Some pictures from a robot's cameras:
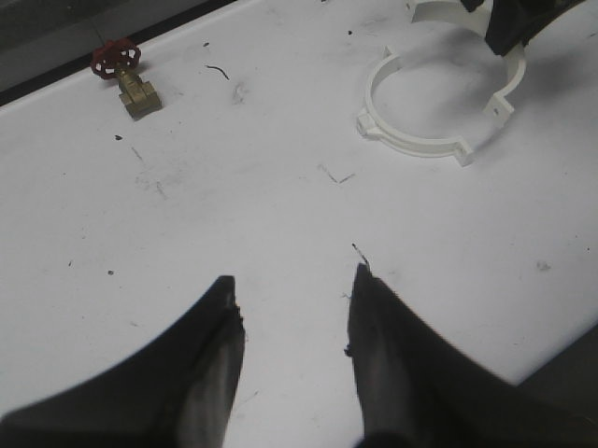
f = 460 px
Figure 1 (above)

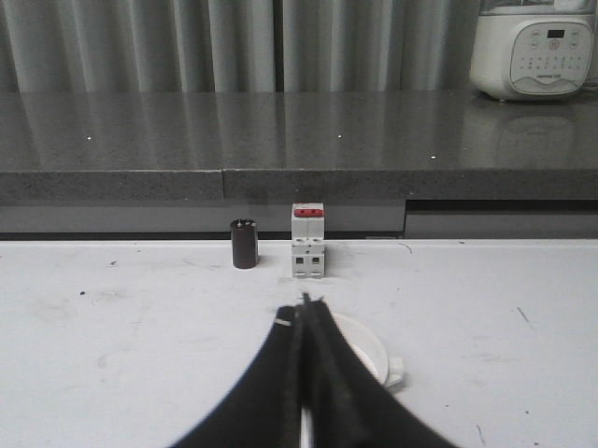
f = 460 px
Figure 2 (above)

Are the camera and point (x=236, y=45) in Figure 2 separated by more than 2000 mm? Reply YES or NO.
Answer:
NO
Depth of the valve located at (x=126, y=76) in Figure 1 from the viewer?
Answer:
461 mm
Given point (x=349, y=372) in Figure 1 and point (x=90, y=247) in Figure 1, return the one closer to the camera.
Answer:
point (x=349, y=372) in Figure 1
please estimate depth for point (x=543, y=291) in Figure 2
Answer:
478 mm
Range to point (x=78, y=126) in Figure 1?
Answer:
466 mm
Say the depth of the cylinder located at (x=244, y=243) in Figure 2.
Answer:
517 mm
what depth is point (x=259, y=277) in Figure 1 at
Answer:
373 mm
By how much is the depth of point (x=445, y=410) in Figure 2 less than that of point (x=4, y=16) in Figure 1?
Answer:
91 mm
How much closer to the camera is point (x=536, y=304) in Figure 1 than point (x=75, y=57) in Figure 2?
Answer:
861 mm
